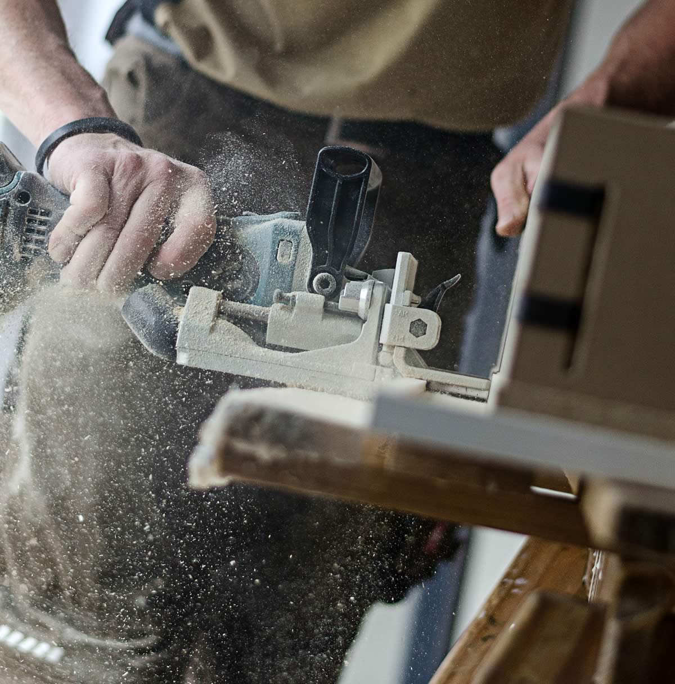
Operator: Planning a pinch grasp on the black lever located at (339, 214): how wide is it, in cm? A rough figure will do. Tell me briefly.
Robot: I'd put it at 4 centimeters.
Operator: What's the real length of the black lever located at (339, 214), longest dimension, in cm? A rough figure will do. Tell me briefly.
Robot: 9 centimeters end to end.
